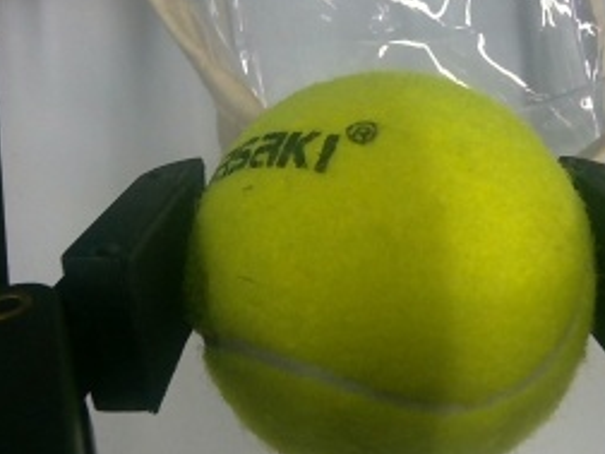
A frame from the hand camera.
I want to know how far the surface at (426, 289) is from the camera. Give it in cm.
6.6 cm.
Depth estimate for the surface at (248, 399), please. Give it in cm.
7.8 cm.
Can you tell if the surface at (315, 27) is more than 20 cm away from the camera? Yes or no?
Yes.
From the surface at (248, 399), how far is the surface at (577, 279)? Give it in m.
0.051 m.
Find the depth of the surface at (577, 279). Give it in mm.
73 mm.
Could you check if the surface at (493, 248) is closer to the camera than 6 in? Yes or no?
Yes.
